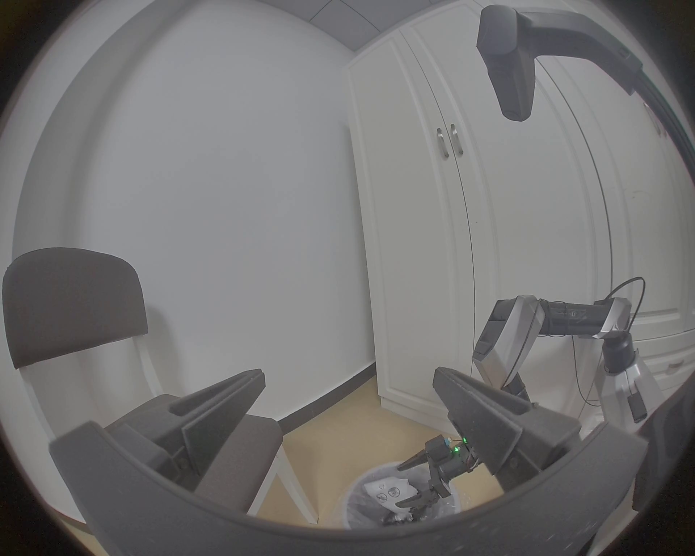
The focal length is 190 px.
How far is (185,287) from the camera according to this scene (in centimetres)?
47.4

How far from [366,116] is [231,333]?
101.5 cm

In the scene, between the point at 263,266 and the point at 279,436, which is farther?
the point at 263,266

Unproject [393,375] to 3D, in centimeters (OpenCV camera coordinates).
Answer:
(19.1, 39.9, 71.7)

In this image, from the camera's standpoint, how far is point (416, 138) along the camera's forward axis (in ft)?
1.73

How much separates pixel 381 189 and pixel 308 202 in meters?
0.33

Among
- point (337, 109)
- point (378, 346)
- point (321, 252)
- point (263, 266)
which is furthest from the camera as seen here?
point (337, 109)

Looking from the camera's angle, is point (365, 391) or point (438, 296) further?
point (365, 391)

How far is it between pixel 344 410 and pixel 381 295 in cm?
61.7

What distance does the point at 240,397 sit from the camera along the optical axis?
69mm

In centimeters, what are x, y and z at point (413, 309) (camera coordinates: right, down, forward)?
(22.8, 10.4, 63.2)

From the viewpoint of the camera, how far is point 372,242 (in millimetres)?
727

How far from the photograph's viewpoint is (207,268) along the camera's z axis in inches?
20.65

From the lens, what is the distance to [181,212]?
1.498ft

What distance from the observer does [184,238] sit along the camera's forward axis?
0.47 m

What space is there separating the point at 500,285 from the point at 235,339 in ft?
2.77

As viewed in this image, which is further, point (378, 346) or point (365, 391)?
point (365, 391)

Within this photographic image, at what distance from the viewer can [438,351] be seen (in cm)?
57.2

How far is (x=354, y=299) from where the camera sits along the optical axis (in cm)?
99.9

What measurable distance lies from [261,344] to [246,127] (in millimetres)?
872

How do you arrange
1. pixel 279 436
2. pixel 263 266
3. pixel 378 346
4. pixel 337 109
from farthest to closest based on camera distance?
pixel 337 109 → pixel 378 346 → pixel 263 266 → pixel 279 436

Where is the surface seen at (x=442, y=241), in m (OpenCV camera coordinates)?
(0.291, -0.115, 0.534)

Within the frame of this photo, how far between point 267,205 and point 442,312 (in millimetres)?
740
